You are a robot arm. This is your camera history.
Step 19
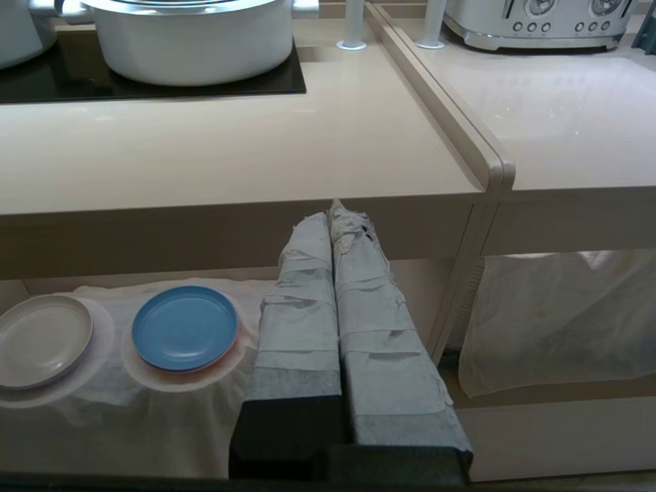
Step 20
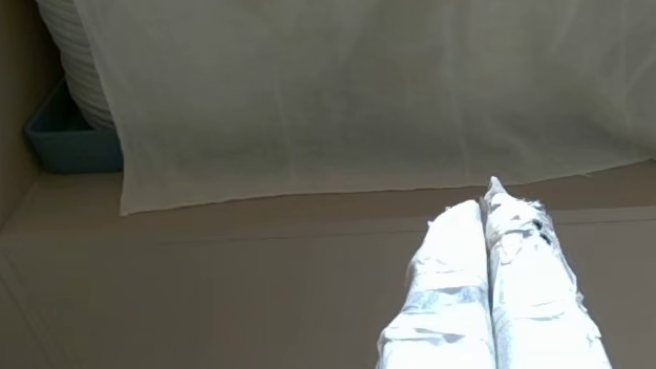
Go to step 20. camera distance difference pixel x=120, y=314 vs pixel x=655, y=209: 10.2 cm
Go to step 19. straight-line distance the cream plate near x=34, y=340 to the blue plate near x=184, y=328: 28.0 cm
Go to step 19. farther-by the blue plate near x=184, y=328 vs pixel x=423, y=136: 25.4 cm
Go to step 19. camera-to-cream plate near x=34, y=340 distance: 78.2 cm
